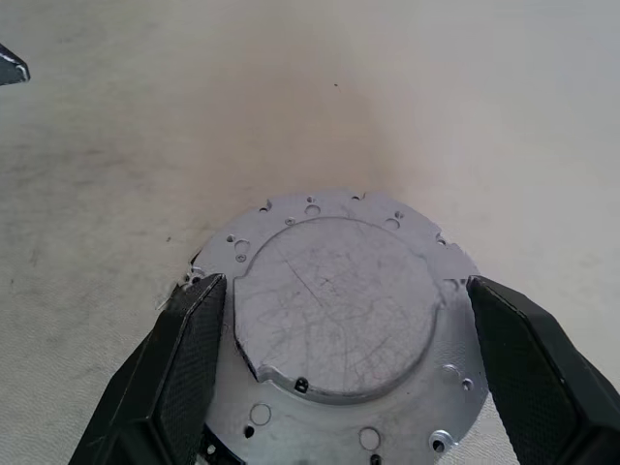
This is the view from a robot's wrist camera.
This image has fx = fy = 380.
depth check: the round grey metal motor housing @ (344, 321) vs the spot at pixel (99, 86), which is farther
spot at pixel (99, 86)
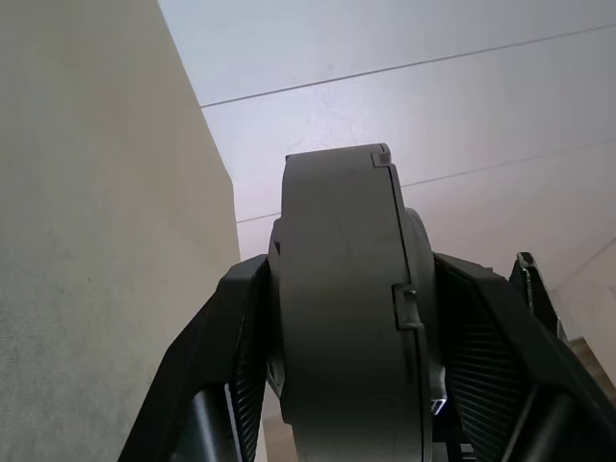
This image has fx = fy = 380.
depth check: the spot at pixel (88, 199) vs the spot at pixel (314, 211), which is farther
spot at pixel (88, 199)
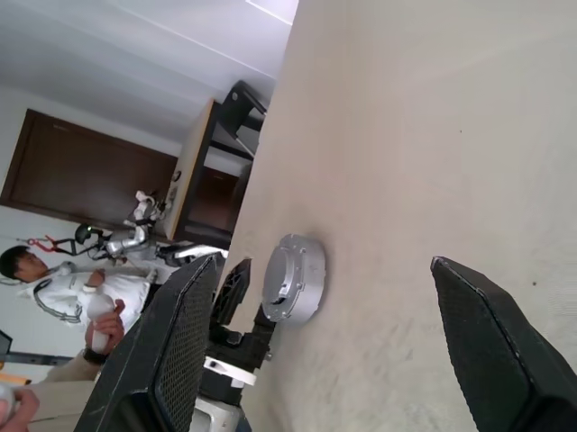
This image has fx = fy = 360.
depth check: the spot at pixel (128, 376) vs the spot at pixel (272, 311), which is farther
spot at pixel (272, 311)
